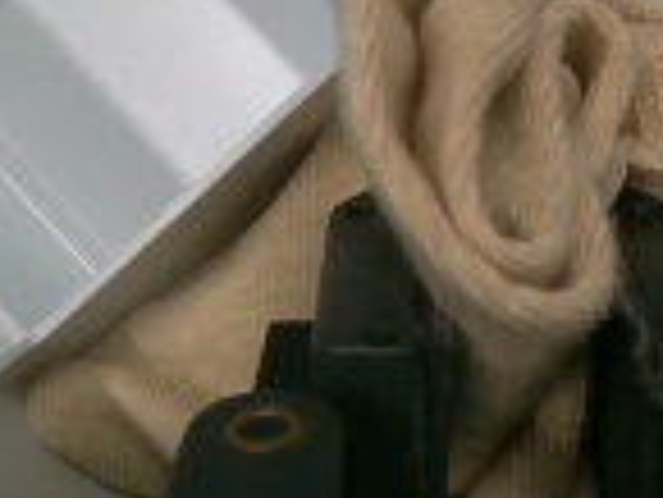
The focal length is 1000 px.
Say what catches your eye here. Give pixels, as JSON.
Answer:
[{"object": "beige knitted cloth", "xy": [518, 185]}]

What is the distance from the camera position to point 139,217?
164 millimetres

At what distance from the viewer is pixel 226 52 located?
16.6 centimetres

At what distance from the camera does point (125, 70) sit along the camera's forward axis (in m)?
0.167

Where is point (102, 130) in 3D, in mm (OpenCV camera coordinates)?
(-37, -20, 166)

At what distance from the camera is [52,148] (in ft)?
0.544

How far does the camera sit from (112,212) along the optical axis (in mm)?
164

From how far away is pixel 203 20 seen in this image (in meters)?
0.167

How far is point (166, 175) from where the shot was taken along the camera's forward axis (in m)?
0.165

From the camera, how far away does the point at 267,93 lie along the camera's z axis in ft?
0.541
